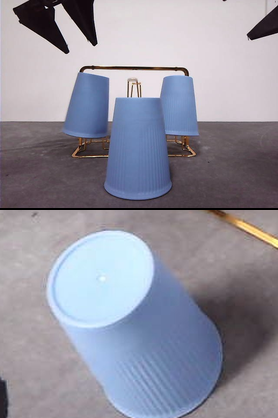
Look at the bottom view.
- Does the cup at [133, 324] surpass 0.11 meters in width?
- no
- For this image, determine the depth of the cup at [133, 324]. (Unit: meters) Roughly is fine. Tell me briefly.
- 0.25 meters or so.
